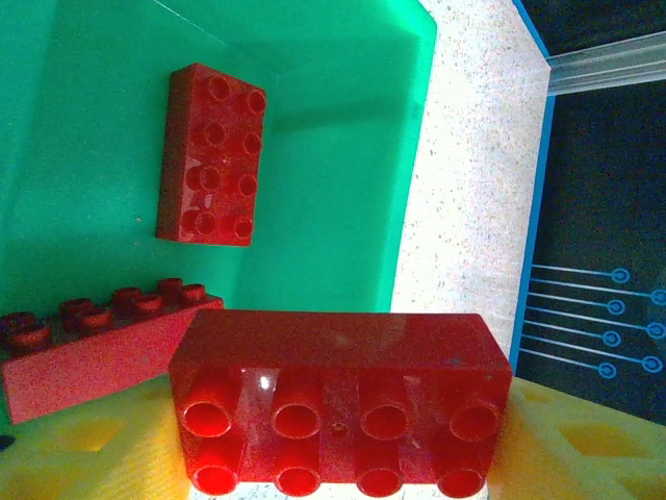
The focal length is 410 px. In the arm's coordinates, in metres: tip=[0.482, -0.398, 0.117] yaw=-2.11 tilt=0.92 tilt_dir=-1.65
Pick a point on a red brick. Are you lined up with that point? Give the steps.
Red brick: at (338, 359)
Going straight down, the gripper lands at: (338, 398)
Gap right in the image: about -0.013 m
Gap up in the image: about 0.016 m
Image right, in the arm's axes = (cos(yaw), sin(yaw)) = (cos(-2.11), sin(-2.11)) = (-0.513, -0.858)
Image up, in the arm's axes = (-sin(yaw), cos(yaw)) = (0.858, -0.513)
Move = gap right * image right + gap up * image up = -0.013 * (-0.513, -0.858) + 0.016 * (0.858, -0.513) = (0.020, 0.003) m
Target = tip + move = (0.482, -0.398) + (0.020, 0.003) = (0.502, -0.395) m
Distance to move = sqrt(0.020^2 + 0.003^2) = 0.02022 m
Lined up (within 0.02 m)? 0.02022 >= 0.02, so no
